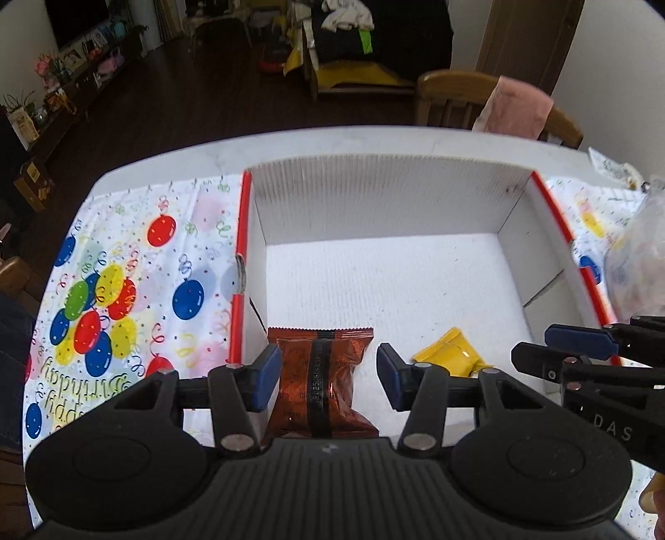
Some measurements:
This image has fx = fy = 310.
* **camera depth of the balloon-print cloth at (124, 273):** 314 mm.
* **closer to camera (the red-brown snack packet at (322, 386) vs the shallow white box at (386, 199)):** The red-brown snack packet.
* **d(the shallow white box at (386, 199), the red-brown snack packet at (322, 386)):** 181 mm.
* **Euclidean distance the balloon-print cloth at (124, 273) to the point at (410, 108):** 1943 mm.
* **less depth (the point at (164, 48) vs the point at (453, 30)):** The point at (453, 30).
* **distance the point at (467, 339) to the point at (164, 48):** 4556 mm.
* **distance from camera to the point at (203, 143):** 1583 mm.
